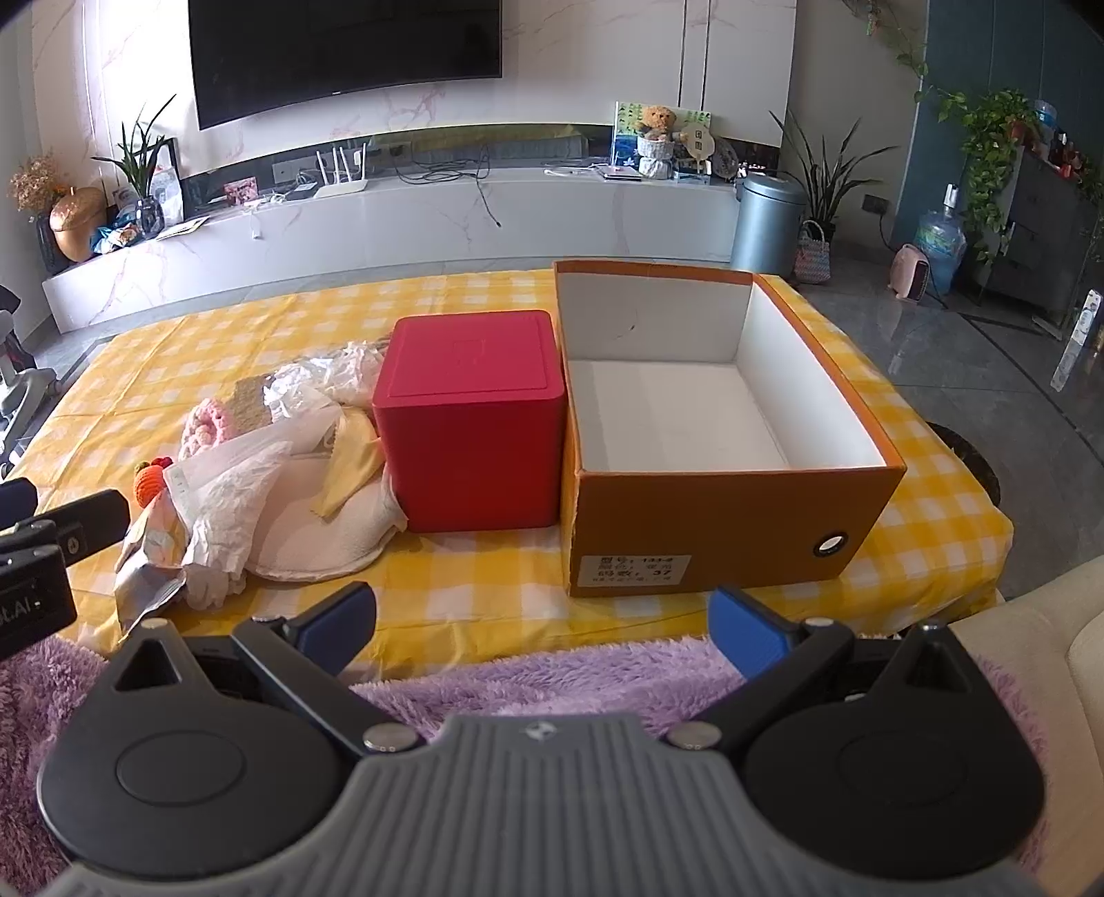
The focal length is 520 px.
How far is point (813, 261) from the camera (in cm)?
170.0
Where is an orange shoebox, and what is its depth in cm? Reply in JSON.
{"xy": [722, 452], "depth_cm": 43.6}
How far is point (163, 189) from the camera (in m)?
1.490
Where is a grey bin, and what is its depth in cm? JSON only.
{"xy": [772, 203], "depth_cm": 148.4}
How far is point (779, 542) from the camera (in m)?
0.301
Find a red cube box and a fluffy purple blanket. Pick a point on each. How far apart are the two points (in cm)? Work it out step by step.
Red cube box: at (469, 403), depth ≈ 29.6 cm
Fluffy purple blanket: at (657, 680), depth ≈ 21.2 cm
Gap across the image ≈ 16.1 cm
Depth gap = 29.6 - 21.2 = 8.4 cm
Total distance = sqrt(gap across the image^2 + depth gap^2) = sqrt(16.1^2 + 8.4^2) = 18.2 cm
